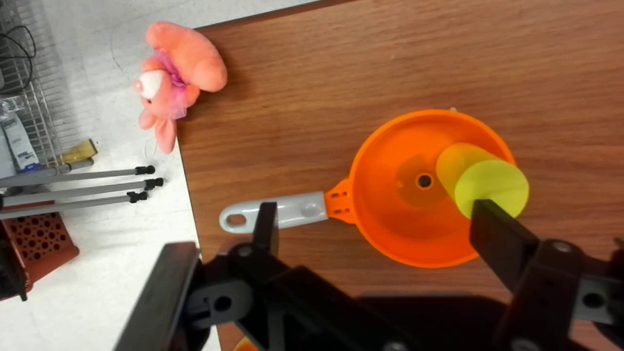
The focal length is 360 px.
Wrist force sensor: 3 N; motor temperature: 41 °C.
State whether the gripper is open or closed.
It is open.

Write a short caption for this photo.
Orange pan and plush toy on table

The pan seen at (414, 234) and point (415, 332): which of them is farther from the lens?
Of the pan seen at (414, 234) and point (415, 332), the camera is farther from the pan seen at (414, 234).

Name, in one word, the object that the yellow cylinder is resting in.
Pan

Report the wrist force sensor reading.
The wrist force sensor reads 3 N.

